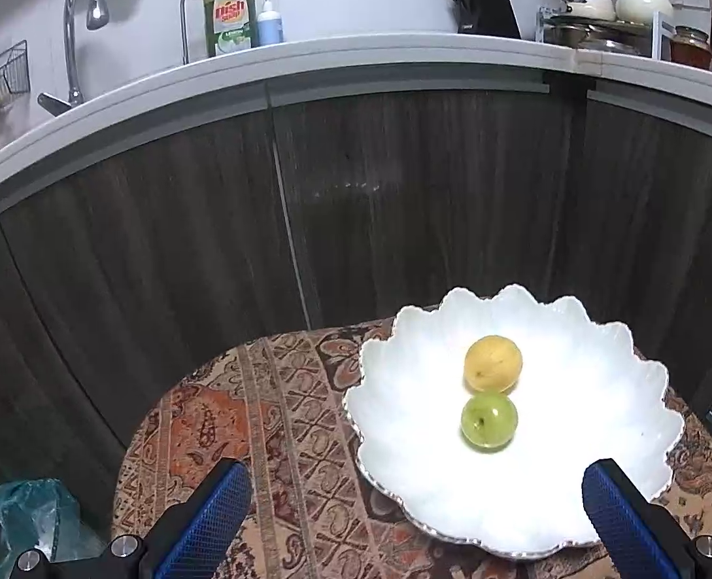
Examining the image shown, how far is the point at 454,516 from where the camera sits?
0.839 ft

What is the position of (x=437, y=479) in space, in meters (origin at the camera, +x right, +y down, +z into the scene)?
(0.063, 0.152, 0.291)

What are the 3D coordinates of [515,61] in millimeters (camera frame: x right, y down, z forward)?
(199, -320, 453)

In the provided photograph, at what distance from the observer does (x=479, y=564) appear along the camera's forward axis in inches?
9.14

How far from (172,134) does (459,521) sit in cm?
48.8

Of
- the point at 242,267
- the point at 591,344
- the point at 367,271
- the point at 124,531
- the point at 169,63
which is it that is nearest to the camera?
the point at 124,531

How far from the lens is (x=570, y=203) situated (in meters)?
0.58

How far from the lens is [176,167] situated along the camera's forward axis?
0.44m

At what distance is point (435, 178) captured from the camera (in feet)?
1.77

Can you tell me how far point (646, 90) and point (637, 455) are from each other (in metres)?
0.44

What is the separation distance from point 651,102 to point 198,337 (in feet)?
2.29

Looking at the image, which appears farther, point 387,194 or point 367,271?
point 367,271

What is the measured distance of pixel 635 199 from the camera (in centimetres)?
44.4

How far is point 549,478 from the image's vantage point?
276mm

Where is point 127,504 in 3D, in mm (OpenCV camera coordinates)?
(-229, 191, 301)

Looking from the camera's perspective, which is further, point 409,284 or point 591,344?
point 409,284

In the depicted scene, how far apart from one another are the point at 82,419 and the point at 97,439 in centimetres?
5.4

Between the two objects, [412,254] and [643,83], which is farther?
[412,254]

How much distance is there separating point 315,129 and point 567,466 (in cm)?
45.4

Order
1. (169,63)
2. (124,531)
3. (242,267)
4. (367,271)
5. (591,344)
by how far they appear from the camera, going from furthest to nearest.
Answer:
(169,63) → (367,271) → (242,267) → (591,344) → (124,531)

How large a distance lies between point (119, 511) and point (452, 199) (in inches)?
22.23

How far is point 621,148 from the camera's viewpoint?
44.3 centimetres

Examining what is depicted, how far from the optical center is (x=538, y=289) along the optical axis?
698 mm
